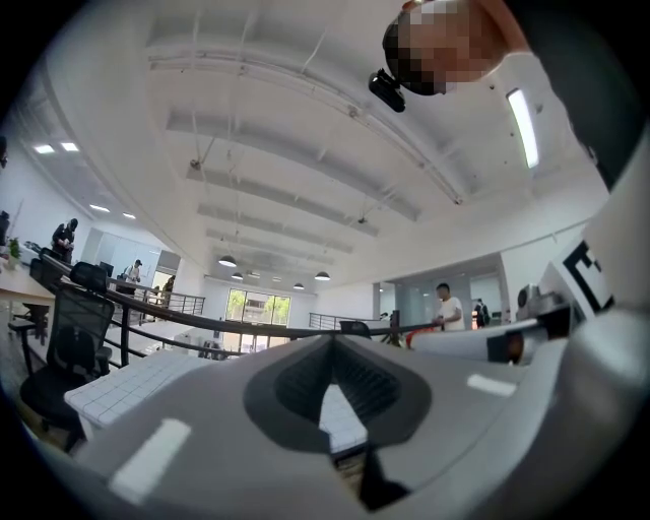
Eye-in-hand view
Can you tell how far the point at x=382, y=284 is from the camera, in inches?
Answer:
Estimated at 213.1 in.
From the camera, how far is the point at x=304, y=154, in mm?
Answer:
I'd estimate 2361 mm.
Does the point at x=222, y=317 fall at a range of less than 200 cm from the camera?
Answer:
No.
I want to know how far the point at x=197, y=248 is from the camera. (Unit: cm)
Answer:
It's about 461.5 cm away.
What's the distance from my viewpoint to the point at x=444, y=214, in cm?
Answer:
333.3 cm or so.
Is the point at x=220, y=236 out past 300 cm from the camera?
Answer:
Yes.
